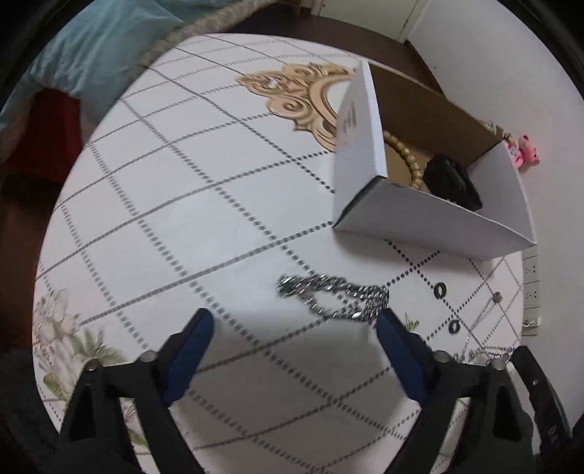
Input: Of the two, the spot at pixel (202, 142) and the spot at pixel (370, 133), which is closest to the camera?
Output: spot at pixel (370, 133)
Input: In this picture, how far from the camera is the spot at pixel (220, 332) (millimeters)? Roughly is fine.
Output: 127
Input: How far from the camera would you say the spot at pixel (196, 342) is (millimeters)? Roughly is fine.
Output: 87
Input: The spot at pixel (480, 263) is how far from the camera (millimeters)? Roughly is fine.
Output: 176
